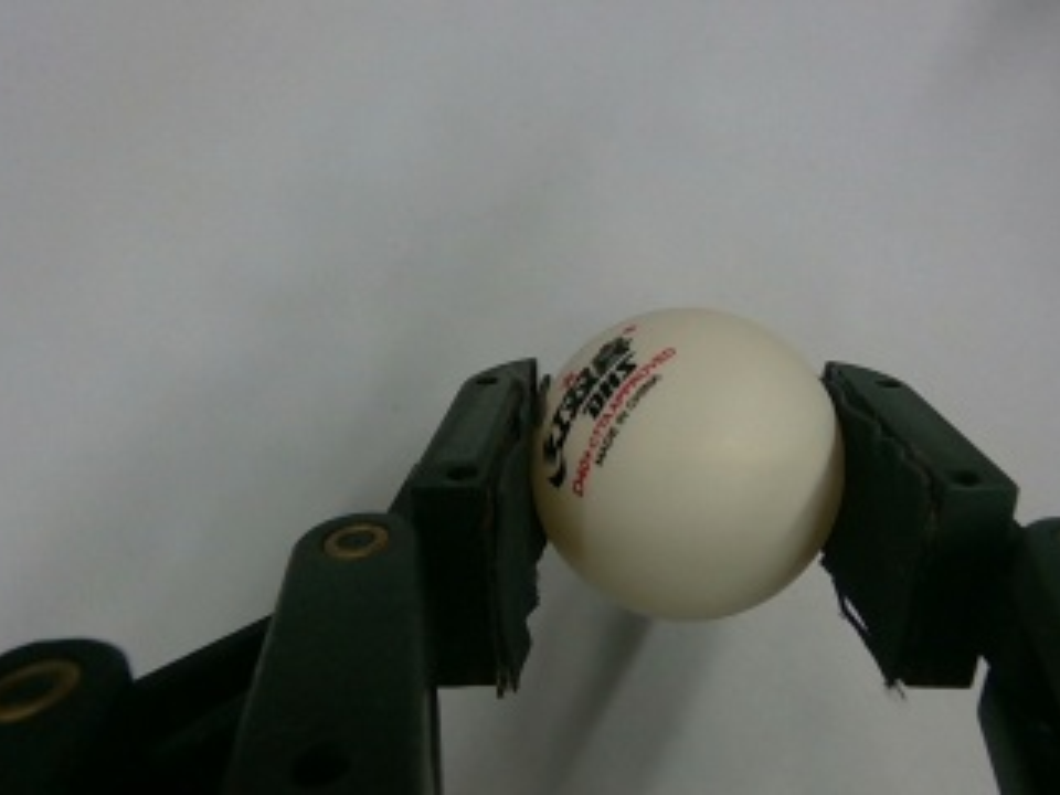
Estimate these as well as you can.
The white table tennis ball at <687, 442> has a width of 3.2 centimetres.
